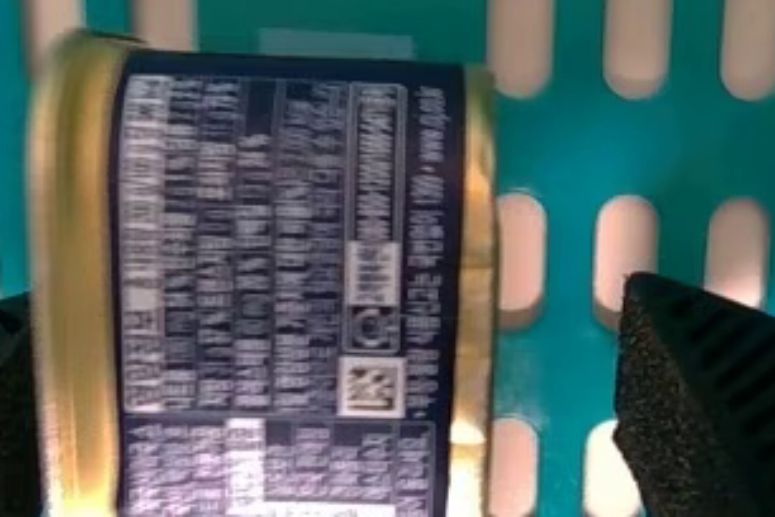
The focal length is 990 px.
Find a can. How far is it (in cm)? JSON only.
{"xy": [284, 421], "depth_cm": 11.4}
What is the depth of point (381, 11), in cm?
15.7
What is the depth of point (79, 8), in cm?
15.9
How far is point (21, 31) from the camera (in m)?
0.160
